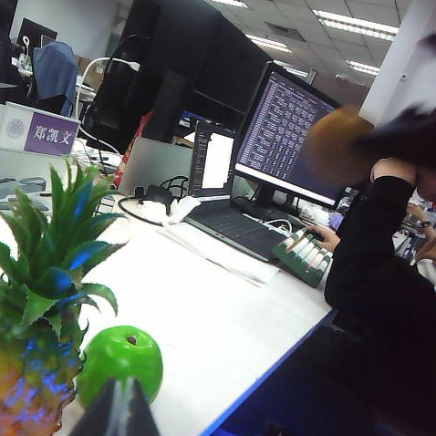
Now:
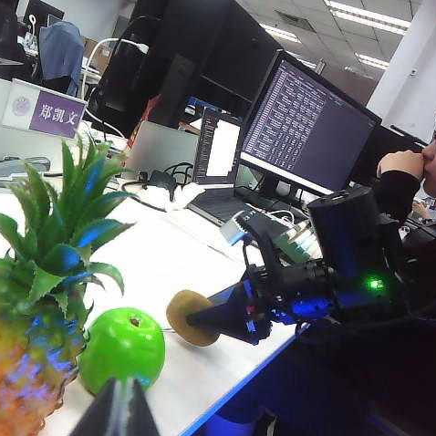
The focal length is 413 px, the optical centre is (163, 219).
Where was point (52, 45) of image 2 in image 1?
[46, 65]
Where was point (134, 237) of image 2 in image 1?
[131, 253]
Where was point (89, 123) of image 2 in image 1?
[84, 141]
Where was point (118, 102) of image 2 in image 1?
[111, 119]
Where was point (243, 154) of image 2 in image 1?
[237, 165]
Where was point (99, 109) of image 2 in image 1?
[94, 126]
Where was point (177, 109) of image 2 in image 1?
[170, 123]
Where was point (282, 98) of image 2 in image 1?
[274, 109]
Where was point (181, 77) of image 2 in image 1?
[173, 93]
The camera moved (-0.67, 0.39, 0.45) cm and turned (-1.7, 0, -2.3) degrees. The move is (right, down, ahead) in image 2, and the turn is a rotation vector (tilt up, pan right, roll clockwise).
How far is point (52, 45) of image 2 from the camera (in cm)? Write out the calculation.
Same point in image 1: (46, 65)
Lens distortion: small
Corrected for the turn = (46, 65) rotated by (1.7, 0, 2.3) degrees = (51, 46)
Shift in x = 51 - 52 = -1 px, too small to triangulate
Depth ≈ 332.7 cm
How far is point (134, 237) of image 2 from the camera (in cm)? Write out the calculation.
Same point in image 1: (131, 253)
Lens distortion: small
Corrected for the turn = (131, 253) rotated by (1.7, 0, 2.3) degrees = (130, 239)
Shift in x = 130 - 134 = -4 px, too small to triangulate
Depth ≈ 74.6 cm
